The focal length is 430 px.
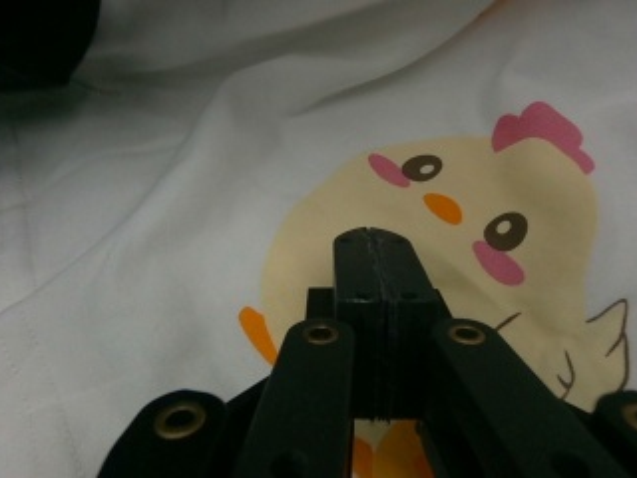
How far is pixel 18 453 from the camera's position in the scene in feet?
0.320

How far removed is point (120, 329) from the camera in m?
0.111

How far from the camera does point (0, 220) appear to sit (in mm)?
136

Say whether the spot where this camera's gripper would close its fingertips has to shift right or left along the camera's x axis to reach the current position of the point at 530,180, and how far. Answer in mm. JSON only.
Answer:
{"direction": "right", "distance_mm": 47}

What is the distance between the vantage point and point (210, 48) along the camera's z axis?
171mm

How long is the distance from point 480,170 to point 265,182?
2.53 inches

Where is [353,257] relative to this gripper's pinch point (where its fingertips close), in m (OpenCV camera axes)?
(-0.005, -0.003, -0.023)

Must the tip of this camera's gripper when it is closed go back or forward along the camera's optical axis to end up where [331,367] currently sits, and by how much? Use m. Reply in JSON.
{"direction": "back", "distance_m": 0.049}

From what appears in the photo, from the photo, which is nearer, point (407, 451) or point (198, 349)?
point (407, 451)

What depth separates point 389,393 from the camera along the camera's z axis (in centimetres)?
7.6

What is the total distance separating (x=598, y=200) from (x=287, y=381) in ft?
0.321

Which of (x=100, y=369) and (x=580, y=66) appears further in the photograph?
(x=580, y=66)

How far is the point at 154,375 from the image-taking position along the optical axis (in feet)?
0.340

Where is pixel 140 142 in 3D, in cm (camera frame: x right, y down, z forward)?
(-6.0, -3.3, 14.8)

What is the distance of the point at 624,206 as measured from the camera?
10.9 centimetres

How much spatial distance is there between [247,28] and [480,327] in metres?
0.153

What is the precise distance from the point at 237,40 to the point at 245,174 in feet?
0.228

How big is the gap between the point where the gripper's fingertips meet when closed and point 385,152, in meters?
0.041

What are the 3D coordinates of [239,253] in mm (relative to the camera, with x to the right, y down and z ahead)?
(-21, 4, 120)

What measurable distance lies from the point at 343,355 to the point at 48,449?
7.7 cm

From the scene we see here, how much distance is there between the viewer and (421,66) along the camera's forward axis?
15.2 centimetres

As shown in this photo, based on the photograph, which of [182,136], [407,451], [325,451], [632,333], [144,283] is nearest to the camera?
[325,451]

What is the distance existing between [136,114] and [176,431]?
0.129 metres

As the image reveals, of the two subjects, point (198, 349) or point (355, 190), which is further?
point (355, 190)

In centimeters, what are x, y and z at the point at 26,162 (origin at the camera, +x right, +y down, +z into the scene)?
(-9.8, -2.6, 14.8)

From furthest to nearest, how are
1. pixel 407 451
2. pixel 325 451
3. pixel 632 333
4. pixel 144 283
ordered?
pixel 144 283 → pixel 632 333 → pixel 407 451 → pixel 325 451

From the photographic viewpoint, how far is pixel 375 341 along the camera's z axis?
7.5 cm
